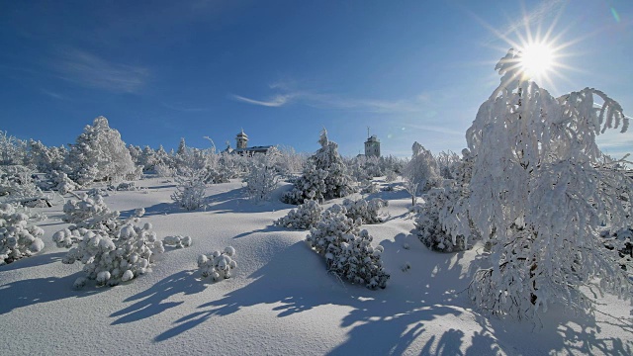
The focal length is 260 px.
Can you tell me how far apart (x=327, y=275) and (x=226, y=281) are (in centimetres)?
182

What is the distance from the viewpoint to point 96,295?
3.40 metres

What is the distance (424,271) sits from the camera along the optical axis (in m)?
5.80

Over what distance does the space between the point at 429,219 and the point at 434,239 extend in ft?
1.79

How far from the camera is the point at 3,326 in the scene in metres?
2.70

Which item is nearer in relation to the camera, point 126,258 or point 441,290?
point 126,258

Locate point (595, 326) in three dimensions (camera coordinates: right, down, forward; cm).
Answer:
(418, 223, 385)

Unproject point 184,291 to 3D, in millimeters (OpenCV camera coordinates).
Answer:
(-1905, 1634, 3707)

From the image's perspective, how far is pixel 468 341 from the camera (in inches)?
115

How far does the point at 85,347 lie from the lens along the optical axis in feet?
8.09

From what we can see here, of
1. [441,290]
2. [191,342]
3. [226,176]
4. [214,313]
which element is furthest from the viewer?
[226,176]

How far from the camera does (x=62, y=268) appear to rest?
3936 millimetres

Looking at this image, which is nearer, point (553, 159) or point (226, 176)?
point (553, 159)

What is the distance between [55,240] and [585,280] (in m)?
8.06

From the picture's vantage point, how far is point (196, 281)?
4.00 metres

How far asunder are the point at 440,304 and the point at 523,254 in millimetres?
1526

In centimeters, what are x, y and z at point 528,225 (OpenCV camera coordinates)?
(331, 75, 401)

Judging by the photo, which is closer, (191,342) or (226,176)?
(191,342)

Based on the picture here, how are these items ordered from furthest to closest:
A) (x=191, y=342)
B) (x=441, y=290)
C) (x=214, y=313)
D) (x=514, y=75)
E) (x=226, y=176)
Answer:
(x=226, y=176), (x=441, y=290), (x=514, y=75), (x=214, y=313), (x=191, y=342)

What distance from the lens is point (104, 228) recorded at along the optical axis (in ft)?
15.2

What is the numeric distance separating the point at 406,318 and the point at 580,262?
2.94 metres

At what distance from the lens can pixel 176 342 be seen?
254 cm

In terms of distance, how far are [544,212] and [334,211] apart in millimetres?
4120
